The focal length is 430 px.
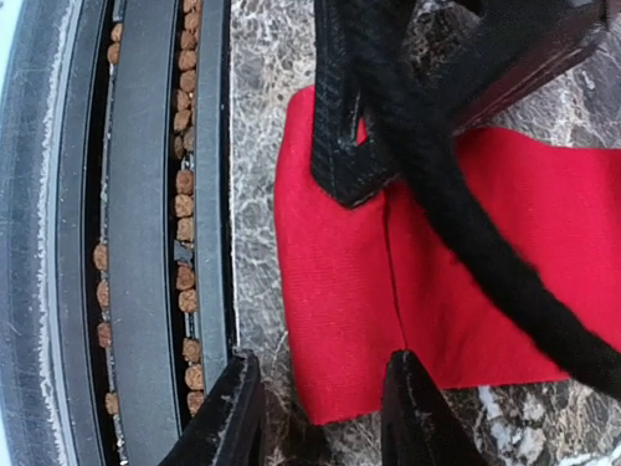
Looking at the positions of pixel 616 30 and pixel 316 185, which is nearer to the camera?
pixel 316 185

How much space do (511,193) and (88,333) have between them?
0.140 m

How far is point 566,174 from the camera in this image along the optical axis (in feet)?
0.389

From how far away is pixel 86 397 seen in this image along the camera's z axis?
0.394ft

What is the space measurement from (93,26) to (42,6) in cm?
2.8

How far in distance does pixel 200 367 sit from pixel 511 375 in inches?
3.77

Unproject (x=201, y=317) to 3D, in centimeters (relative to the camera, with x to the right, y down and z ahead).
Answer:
(-3.3, 2.5, 12.4)

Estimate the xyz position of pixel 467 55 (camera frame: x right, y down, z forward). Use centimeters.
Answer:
(2.9, -3.2, 6.9)

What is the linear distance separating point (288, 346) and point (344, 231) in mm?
39

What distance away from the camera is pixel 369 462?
121mm

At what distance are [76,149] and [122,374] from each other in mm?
76

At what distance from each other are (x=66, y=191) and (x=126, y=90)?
0.040 meters

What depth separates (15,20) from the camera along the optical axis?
0.421ft

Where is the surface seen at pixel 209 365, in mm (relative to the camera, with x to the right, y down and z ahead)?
(-31, 40, 123)

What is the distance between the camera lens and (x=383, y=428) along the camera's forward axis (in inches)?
4.75

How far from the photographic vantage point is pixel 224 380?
67 millimetres

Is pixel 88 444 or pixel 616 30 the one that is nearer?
pixel 88 444

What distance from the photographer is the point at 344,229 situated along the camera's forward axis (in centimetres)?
11.4

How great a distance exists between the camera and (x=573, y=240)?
115mm

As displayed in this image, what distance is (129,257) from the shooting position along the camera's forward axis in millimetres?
125
